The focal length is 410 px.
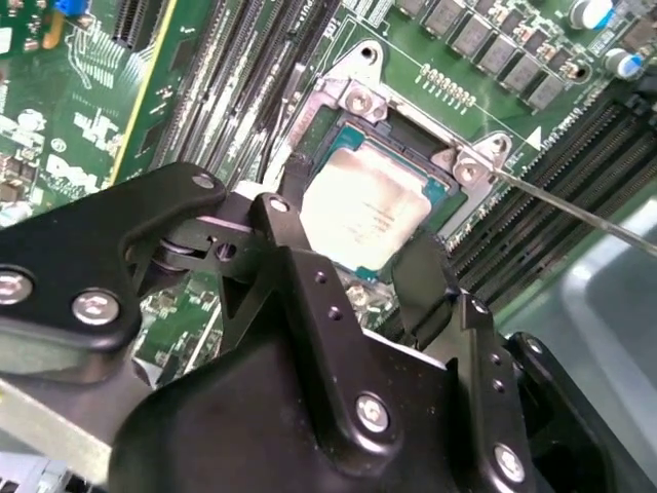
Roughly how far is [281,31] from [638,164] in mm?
132

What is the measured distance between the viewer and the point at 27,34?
0.113 meters

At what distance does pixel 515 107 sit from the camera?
137mm

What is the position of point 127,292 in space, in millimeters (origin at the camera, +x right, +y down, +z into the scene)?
(-32, 8, 65)

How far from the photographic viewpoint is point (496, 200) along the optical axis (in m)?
0.157

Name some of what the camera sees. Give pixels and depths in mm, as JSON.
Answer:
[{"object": "cpu", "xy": [365, 211], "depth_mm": 153}, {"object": "thin release lever", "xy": [575, 211], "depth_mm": 107}, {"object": "open motherboard socket", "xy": [354, 99], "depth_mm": 134}]

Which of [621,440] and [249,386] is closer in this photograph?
[249,386]

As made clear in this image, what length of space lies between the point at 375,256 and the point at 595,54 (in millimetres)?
99

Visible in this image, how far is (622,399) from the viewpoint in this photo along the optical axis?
0.431 feet

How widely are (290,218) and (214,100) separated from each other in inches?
2.38

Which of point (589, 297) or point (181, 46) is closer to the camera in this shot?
point (181, 46)

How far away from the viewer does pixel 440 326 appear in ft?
0.378

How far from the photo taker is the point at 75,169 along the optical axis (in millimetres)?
159

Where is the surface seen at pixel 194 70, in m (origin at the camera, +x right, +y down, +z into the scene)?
(-0.043, -0.057, 0.133)

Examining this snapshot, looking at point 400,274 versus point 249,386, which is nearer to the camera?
point 249,386

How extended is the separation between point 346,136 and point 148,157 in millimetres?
70

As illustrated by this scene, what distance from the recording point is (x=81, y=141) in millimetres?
152

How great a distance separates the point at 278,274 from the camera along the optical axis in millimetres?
87
